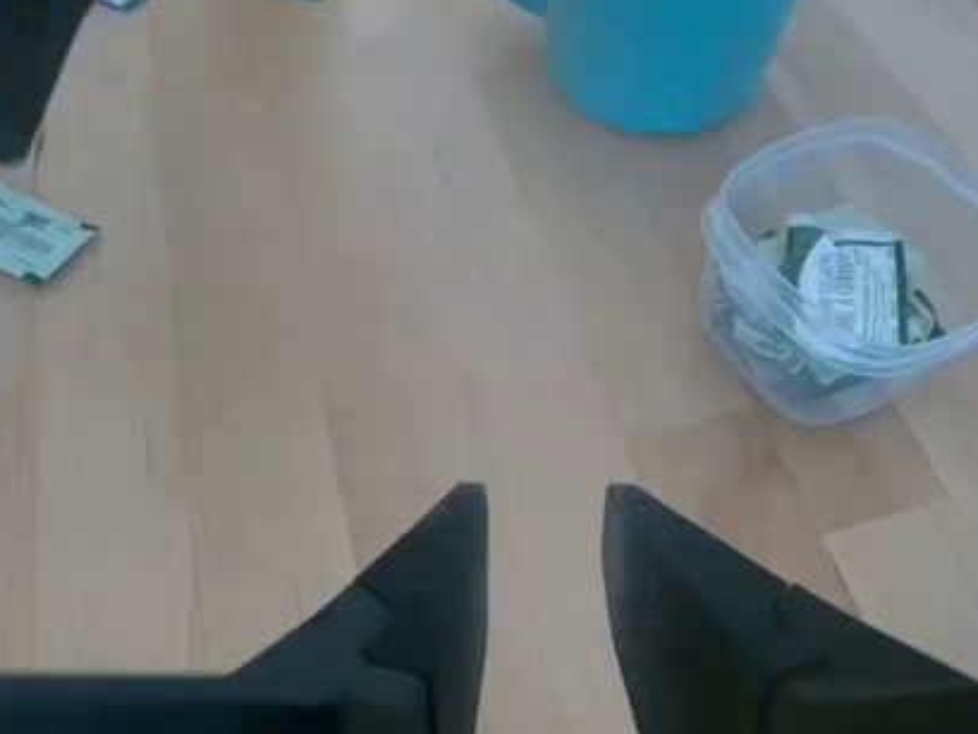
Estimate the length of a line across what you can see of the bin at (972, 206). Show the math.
Actual span ≈ 8.9 cm
Edge pixels: (782, 141), (928, 374)
Apparent span = √((928 − 782)² + (374 − 141)²) = 275 px
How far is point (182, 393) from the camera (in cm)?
26.5
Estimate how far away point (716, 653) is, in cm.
6.9
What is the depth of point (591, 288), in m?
0.289
